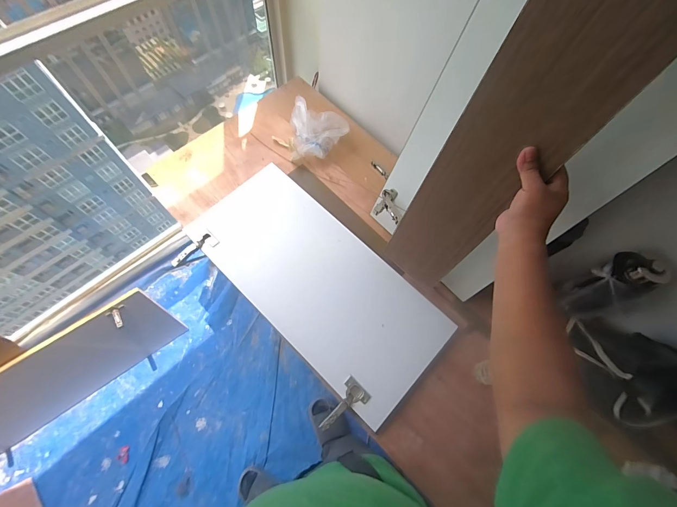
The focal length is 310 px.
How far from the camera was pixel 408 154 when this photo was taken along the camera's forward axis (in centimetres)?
70.9

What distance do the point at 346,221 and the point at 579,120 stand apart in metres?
0.61

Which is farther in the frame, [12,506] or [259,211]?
[12,506]

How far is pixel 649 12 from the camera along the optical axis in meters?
0.29

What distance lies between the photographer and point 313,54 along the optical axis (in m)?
1.09

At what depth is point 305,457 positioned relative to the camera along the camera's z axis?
1.20 meters

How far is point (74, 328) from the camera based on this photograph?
3.448 ft

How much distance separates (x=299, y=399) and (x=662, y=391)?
109.5 centimetres

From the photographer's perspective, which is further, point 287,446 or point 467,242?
point 287,446

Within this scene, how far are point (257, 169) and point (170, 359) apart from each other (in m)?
0.93

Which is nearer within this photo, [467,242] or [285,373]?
[467,242]

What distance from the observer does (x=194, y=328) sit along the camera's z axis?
53.64 inches

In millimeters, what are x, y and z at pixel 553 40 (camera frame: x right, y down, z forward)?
(239, -237, 347)

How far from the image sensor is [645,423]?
0.63 meters

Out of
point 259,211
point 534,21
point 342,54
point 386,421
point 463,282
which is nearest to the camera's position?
point 534,21

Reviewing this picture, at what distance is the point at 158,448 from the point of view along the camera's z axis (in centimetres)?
119.4

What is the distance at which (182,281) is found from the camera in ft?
4.72

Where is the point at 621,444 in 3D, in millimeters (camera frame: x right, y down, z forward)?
(651, 440, 717)

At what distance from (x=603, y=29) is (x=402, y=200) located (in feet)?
1.59

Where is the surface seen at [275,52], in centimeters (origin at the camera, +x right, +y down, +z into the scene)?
(-23.7, -75.9, 117.8)

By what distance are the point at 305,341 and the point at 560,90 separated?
2.147 ft

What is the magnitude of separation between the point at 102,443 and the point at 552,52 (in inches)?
67.73

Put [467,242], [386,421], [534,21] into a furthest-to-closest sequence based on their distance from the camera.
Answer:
[386,421], [467,242], [534,21]
